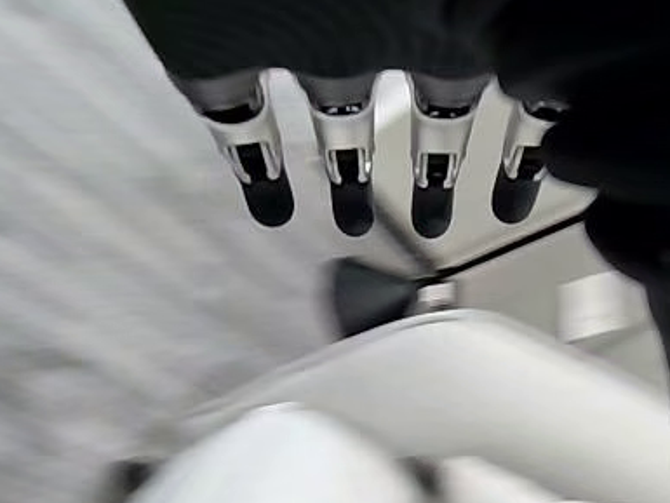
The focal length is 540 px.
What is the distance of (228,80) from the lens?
0.141 m

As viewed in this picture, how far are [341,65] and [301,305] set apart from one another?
962 millimetres

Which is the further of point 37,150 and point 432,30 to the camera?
point 37,150

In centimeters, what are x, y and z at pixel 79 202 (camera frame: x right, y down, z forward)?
(-33.3, -5.7, 81.9)

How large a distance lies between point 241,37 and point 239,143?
113 mm

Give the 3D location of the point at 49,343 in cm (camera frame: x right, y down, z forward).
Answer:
(-33.7, 11.6, 71.4)

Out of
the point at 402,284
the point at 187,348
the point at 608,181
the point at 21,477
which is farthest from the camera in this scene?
the point at 402,284

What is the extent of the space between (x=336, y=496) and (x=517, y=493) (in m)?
0.143

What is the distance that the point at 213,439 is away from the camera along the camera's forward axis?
419 millimetres

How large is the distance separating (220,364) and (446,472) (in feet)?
1.614

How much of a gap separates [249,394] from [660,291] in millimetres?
442

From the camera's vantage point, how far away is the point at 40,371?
0.694m

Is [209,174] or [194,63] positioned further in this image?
[209,174]

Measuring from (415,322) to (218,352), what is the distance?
0.486 meters

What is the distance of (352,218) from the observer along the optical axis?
20.0 cm

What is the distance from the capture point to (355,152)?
0.163 meters

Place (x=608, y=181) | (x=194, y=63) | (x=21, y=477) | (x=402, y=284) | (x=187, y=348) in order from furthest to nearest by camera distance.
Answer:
(x=402, y=284) > (x=187, y=348) > (x=21, y=477) > (x=194, y=63) > (x=608, y=181)

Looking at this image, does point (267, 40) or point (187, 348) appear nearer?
point (267, 40)

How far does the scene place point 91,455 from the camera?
0.686 meters

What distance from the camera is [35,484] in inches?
25.02

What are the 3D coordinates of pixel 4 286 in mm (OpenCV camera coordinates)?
(-378, 47, 712)

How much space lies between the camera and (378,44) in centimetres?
6.9

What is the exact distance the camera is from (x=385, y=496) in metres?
0.415
